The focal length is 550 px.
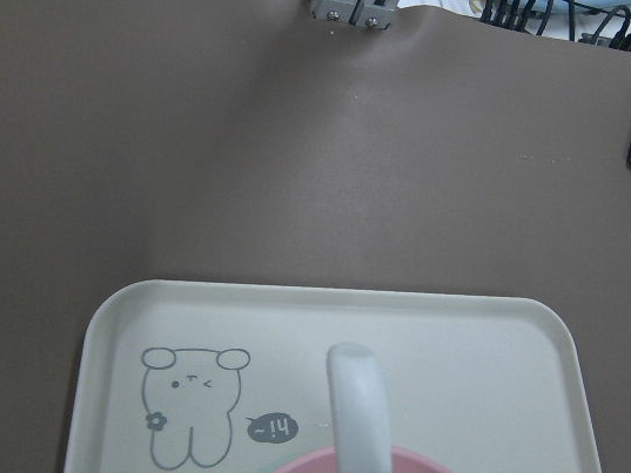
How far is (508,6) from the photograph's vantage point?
2.020 feet

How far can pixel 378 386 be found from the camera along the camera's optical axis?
0.538 feet

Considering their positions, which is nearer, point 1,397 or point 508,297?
point 1,397

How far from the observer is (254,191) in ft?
1.200

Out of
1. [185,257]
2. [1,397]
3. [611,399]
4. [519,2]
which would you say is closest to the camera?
[1,397]

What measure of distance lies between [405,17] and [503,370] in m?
0.297

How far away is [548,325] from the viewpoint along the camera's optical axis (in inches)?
14.84

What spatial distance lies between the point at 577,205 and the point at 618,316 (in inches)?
3.57

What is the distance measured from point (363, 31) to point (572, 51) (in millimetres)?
212

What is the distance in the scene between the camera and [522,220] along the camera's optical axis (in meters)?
0.414

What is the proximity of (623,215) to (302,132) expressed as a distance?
10.71 inches

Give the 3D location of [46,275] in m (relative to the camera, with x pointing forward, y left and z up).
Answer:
(0.313, 0.152, -0.022)

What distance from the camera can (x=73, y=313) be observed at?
0.309 m

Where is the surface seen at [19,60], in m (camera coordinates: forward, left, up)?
(0.360, 0.194, 0.116)

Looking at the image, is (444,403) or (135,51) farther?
(135,51)

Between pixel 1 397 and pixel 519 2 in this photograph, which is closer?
pixel 1 397

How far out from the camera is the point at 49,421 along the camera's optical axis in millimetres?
287

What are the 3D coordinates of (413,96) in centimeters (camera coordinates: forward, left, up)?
(43.3, -7.8, 11.2)

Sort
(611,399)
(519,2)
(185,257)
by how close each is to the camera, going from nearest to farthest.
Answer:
(185,257) → (611,399) → (519,2)

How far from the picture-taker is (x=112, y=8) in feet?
1.291

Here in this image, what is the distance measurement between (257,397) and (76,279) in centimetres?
12.4

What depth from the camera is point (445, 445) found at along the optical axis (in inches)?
13.11

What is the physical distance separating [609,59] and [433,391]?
0.379 m
